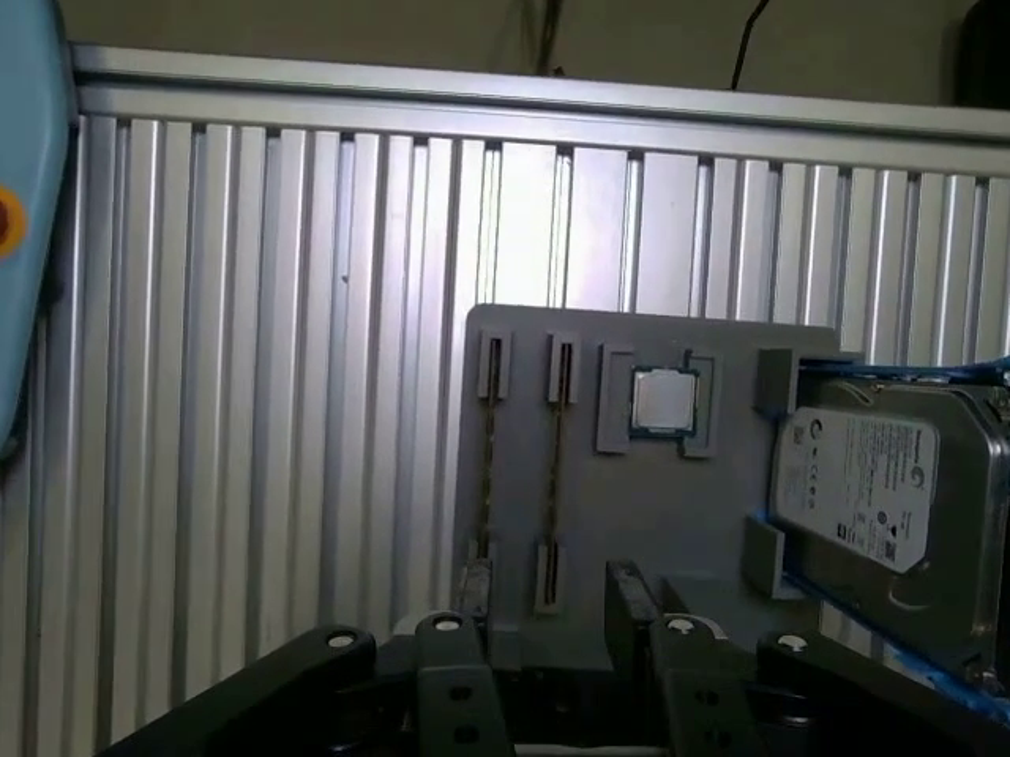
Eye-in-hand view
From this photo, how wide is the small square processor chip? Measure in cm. ~3.4 cm
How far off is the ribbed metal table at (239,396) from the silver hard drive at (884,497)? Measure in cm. ~31.3 cm
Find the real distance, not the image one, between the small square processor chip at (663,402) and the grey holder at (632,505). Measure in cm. ~5.9 cm
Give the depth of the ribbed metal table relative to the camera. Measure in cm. ~33.9 cm
